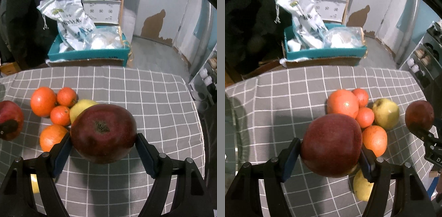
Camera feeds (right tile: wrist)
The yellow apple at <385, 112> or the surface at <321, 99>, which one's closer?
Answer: The yellow apple at <385, 112>
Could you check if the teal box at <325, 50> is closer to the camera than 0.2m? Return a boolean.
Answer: False
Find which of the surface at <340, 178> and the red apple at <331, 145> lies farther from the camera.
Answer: The surface at <340, 178>
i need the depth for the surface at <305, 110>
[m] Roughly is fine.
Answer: 0.20m
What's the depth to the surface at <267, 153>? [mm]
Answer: 140mm
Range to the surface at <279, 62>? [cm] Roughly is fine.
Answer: 53cm
